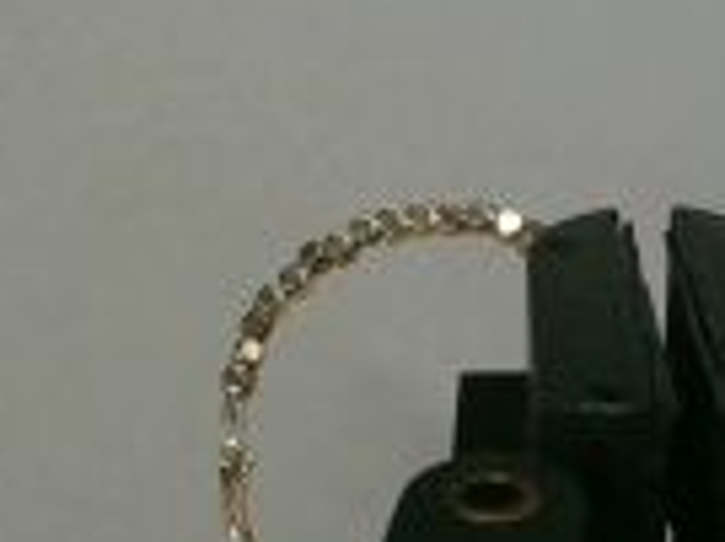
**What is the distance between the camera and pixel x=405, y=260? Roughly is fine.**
19 centimeters

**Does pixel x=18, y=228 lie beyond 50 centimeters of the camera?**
no

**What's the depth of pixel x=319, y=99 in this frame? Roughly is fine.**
21 centimeters

